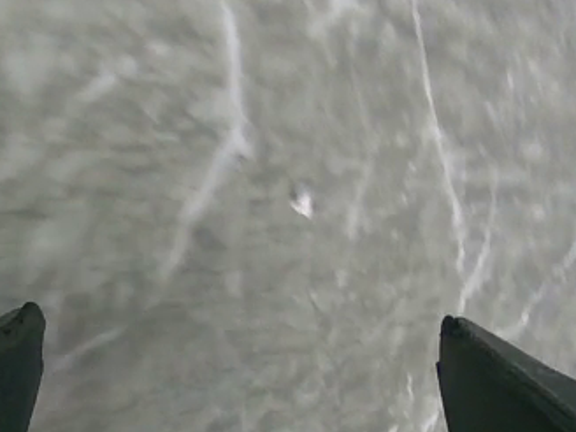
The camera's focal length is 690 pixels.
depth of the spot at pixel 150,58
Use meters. It's 0.259 m away.
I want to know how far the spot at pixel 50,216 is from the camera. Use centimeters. Looks like 23.1 cm.
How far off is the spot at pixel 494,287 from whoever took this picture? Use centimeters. Its depth is about 35.6 cm.
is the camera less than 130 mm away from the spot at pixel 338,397 no
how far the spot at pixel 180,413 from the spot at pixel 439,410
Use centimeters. Around 13.6 cm.
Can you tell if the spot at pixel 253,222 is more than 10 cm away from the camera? yes
